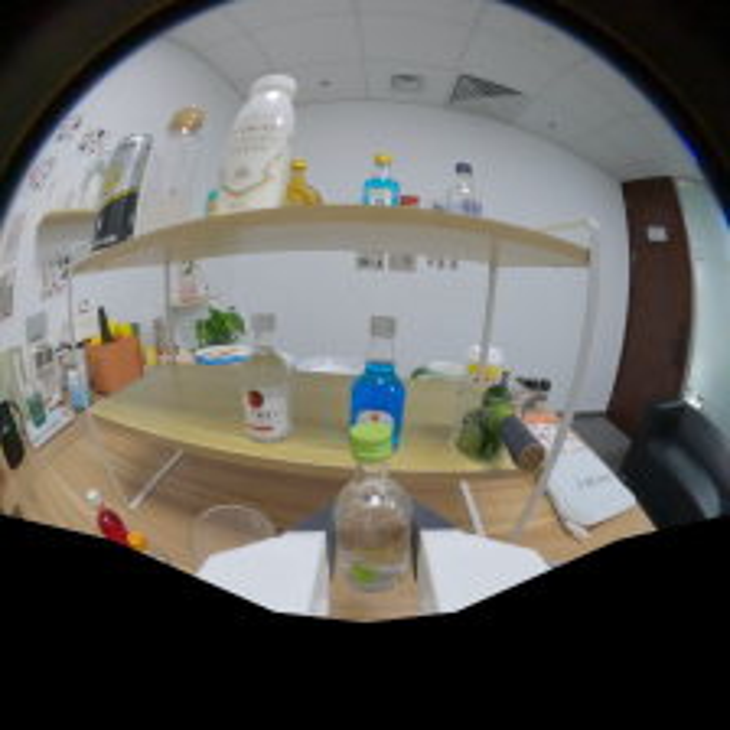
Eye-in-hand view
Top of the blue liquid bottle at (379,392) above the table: 25.3 cm.
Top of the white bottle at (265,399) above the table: 25.1 cm.
